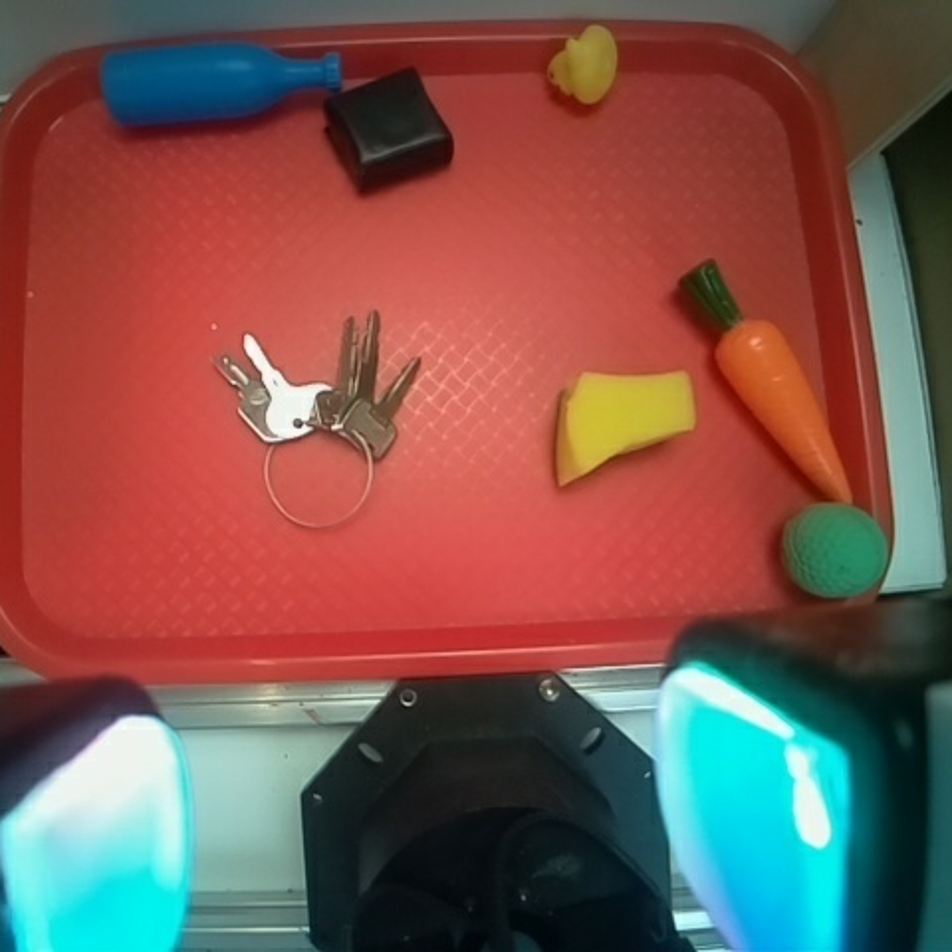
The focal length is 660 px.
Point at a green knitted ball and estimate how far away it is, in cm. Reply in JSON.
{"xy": [835, 550], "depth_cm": 26.0}
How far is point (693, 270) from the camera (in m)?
0.28
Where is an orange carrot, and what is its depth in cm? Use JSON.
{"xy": [774, 393], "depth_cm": 27.6}
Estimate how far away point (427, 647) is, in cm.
27.4
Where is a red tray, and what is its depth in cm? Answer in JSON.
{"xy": [123, 578], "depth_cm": 28.6}
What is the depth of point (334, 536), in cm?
28.9
